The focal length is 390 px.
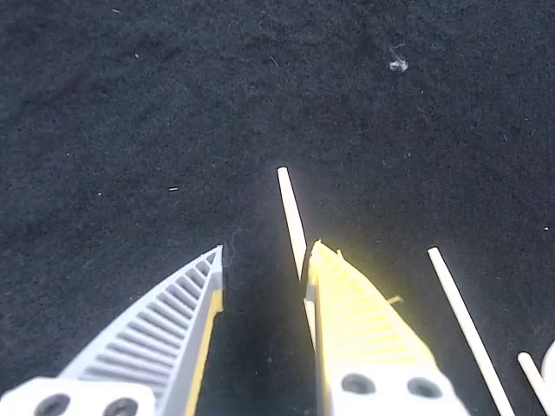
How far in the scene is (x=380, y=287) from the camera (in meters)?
0.166

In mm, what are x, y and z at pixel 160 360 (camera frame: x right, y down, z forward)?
(-22, 33, 83)

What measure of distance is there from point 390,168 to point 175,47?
0.337ft

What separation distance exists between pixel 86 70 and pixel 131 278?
0.077m

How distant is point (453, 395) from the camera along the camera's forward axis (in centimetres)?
7.5

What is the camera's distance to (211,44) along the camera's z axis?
15.8cm

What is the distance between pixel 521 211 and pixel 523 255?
0.070 feet

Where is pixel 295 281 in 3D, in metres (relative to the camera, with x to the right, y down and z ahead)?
(0.011, 0.031, 0.155)

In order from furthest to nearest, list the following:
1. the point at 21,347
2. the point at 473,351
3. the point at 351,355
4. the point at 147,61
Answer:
the point at 473,351 → the point at 147,61 → the point at 21,347 → the point at 351,355

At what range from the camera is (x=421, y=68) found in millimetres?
185

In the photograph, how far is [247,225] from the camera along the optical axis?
153 millimetres

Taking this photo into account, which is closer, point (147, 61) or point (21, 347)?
point (21, 347)

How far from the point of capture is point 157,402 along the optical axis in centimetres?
7.3

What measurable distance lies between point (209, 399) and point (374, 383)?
0.086 meters

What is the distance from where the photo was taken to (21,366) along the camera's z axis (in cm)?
12.9

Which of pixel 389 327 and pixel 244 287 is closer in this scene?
pixel 389 327

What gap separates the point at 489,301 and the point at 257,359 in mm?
110

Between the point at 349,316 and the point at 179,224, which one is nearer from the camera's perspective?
the point at 349,316

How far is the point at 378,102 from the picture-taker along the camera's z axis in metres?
0.176

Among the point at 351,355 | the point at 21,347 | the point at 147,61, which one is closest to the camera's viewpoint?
the point at 351,355

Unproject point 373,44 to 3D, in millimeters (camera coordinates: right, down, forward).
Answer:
(47, -71, 178)

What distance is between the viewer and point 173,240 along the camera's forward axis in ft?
0.478

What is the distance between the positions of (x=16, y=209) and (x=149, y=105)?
2.29 inches
